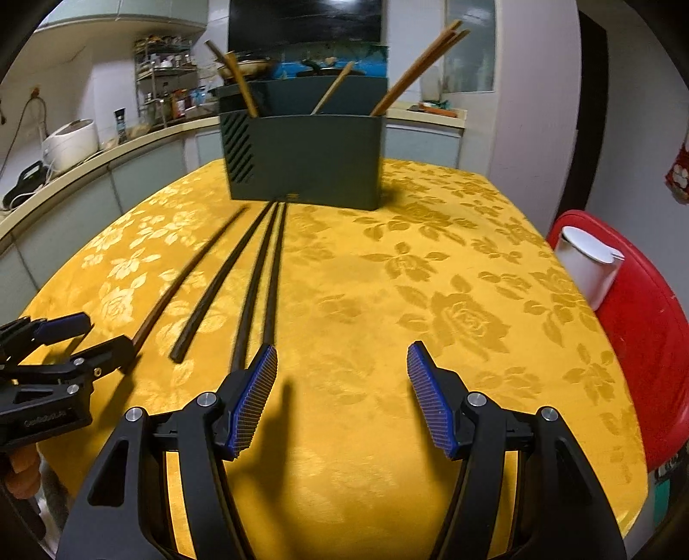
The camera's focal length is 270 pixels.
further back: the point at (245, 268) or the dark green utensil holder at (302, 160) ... the dark green utensil holder at (302, 160)
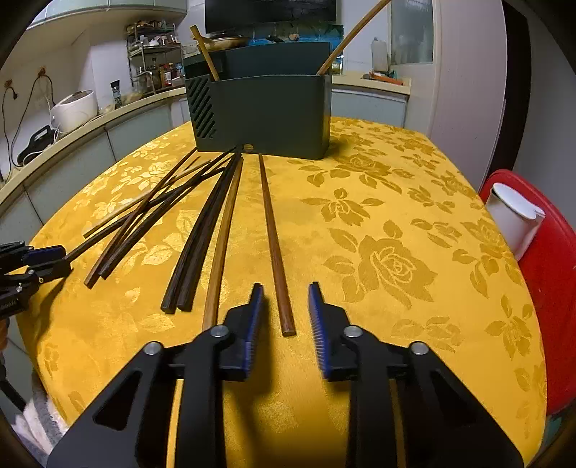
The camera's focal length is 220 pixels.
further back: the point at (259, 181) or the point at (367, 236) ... the point at (259, 181)
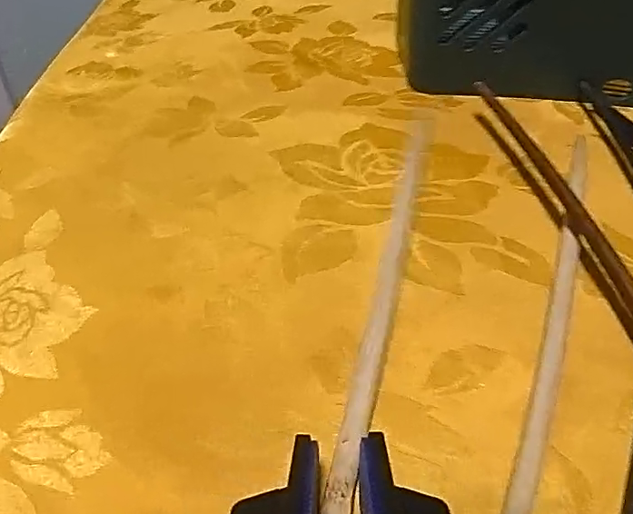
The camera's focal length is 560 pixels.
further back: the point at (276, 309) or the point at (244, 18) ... the point at (244, 18)
